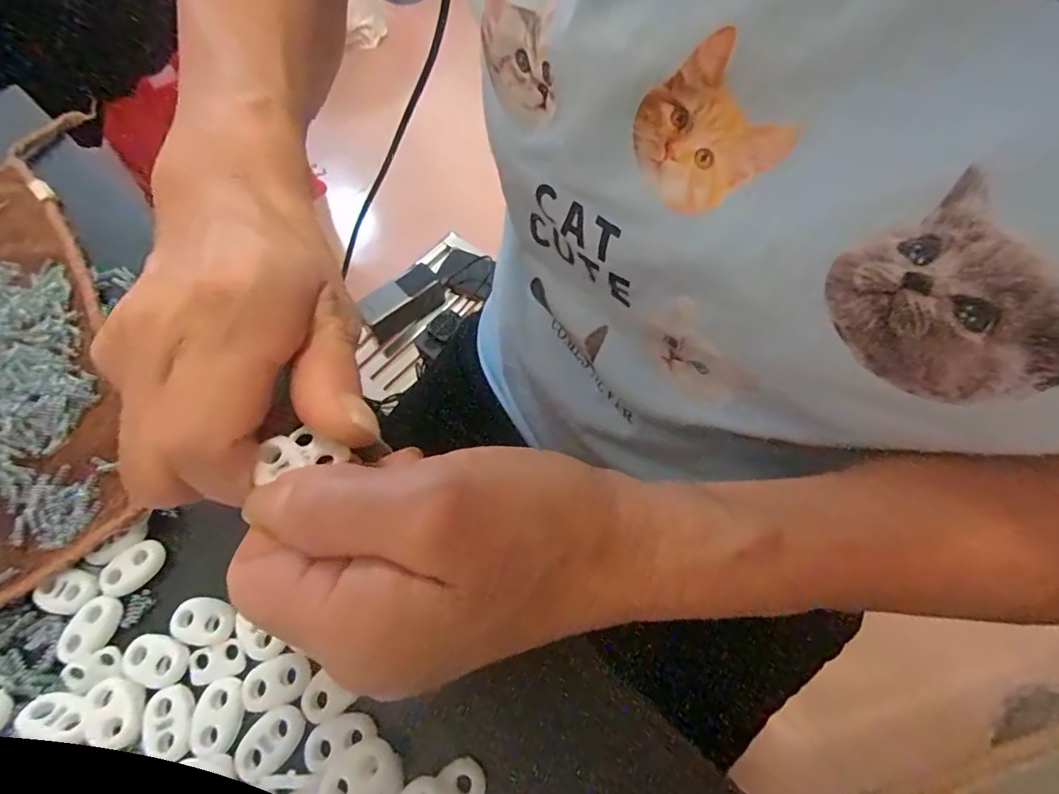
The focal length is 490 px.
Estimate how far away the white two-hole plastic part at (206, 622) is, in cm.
17.6
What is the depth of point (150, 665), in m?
0.17
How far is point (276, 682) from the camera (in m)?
0.16
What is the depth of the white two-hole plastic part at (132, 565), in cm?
18.6
